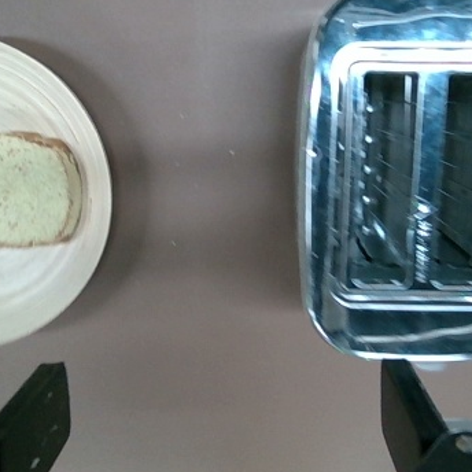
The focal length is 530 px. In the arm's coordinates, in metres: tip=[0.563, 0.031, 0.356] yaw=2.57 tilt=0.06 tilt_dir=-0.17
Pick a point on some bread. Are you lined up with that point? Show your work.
Bread: at (4, 188)
Going straight down, the gripper lands at: (266, 185)
Offset right in the picture ≈ -0.248 m
Offset up in the picture ≈ 0.002 m
Picture right, in the arm's axes = (cos(yaw), sin(yaw)) = (cos(2.57), sin(2.57)) = (-0.841, 0.541)
Picture up, in the arm's axes = (-sin(yaw), cos(yaw)) = (-0.541, -0.841)
Move = offset right × picture right + offset up × picture up = -0.248 × (-0.841, 0.541) + 0.002 × (-0.541, -0.841) = (0.207, -0.136) m
New position = tip + move = (0.563, 0.031) + (0.207, -0.136) = (0.770, -0.105) m
Distance to move = √(0.207² + (-0.136)²) = 0.248 m
Lined up (within 0.02 m)? 0.248 ≥ 0.02, so no
